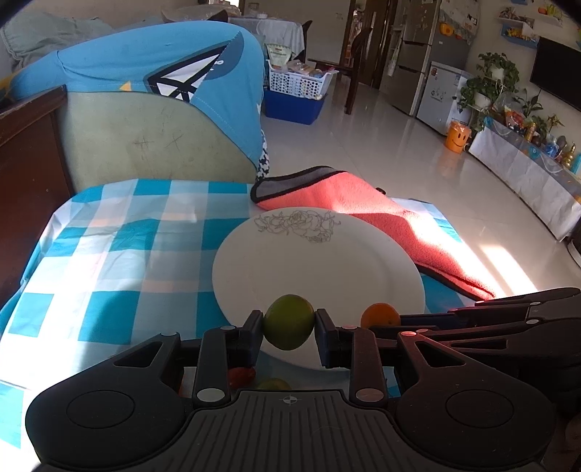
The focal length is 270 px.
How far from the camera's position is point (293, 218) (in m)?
0.315

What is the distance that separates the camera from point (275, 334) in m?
0.138

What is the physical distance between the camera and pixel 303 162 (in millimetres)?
1215

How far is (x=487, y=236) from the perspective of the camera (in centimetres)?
104.3

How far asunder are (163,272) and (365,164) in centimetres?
126.7

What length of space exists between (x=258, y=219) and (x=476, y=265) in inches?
10.83

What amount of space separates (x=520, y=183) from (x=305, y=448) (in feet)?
7.687

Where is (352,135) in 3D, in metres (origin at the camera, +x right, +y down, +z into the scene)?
(0.395, -0.754, 1.631)

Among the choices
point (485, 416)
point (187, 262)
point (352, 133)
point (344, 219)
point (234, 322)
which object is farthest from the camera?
point (352, 133)

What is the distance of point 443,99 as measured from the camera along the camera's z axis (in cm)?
205.5

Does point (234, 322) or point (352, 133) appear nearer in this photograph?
point (234, 322)

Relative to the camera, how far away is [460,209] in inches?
46.28

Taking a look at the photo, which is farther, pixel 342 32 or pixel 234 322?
pixel 342 32

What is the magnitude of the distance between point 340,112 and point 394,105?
1325mm

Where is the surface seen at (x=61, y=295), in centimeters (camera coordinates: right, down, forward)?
(-23.7, 4.6, 20.3)

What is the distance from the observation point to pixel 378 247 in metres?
0.297

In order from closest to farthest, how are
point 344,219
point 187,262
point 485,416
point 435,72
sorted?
1. point 485,416
2. point 187,262
3. point 344,219
4. point 435,72

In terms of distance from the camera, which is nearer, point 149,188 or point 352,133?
point 149,188

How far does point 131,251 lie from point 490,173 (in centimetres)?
246.7

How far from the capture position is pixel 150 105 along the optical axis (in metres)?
0.289

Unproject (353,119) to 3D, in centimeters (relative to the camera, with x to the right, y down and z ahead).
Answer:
(49.4, -105.8, 195.9)

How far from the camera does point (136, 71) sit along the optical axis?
0.819 feet

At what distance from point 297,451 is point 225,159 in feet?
1.243
